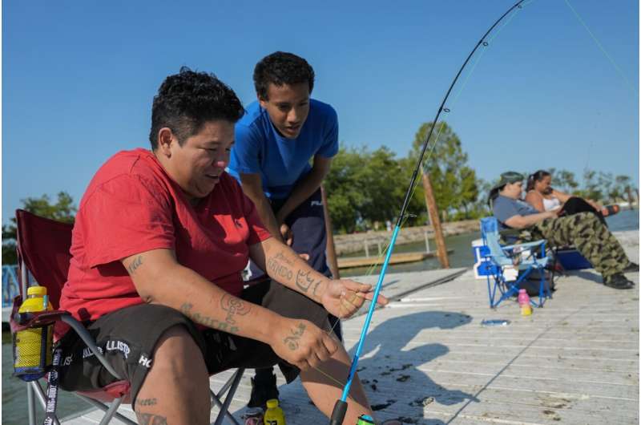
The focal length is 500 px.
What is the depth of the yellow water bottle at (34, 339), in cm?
131.2
